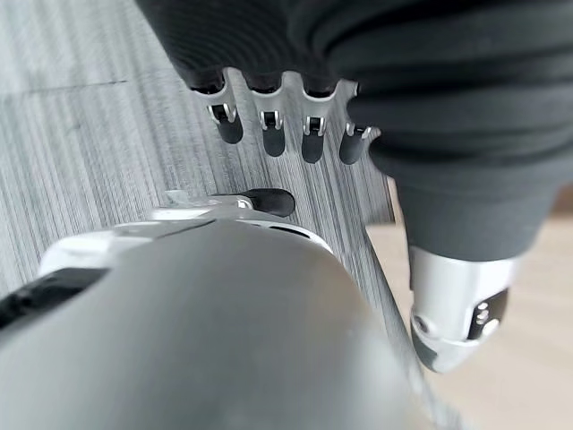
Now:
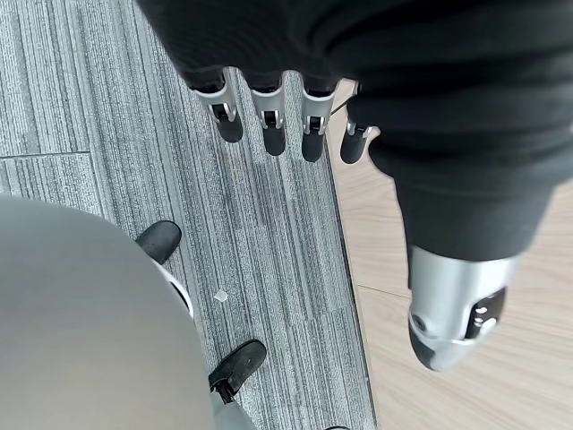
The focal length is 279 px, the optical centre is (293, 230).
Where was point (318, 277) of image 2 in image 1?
[352, 212]
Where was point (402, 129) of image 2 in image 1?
on the gripper
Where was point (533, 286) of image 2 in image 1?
out of view
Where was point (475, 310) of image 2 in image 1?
on the gripper
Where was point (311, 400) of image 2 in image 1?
hidden
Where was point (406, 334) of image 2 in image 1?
hidden
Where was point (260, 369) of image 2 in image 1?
hidden
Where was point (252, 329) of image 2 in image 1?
hidden
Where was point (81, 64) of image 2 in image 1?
[116, 1]
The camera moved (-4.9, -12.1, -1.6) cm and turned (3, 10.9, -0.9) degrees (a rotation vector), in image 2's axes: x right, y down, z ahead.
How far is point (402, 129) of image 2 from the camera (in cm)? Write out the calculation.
In image 1: it moves with the camera, so can't triangulate
Estimated depth ~ 6.0 cm
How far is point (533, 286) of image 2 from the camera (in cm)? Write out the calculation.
In image 1: out of view, so can't triangulate
Estimated depth ~ 35.3 cm
